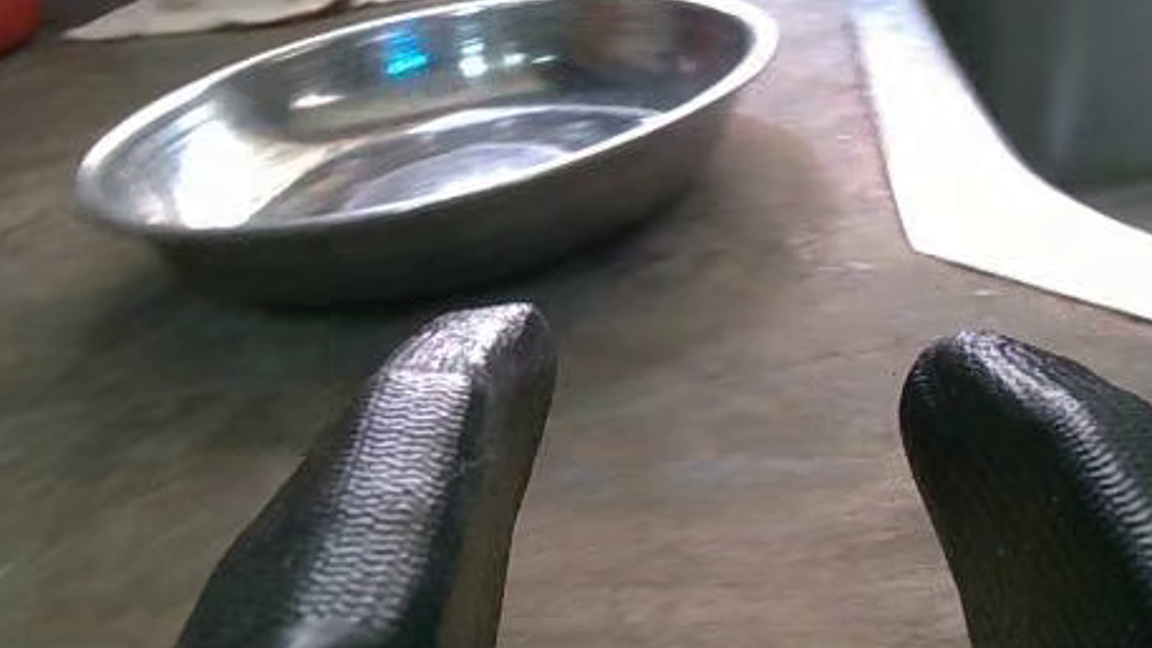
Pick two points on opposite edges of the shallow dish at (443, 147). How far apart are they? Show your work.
Physical span: about 13.6 cm
Edge pixels: (103, 223), (755, 78)
Apparent span = sqrt((755 - 103)^2 + (223 - 78)^2) = 668 px
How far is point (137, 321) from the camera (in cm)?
22.9
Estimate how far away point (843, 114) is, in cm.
27.9
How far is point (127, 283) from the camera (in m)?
0.248
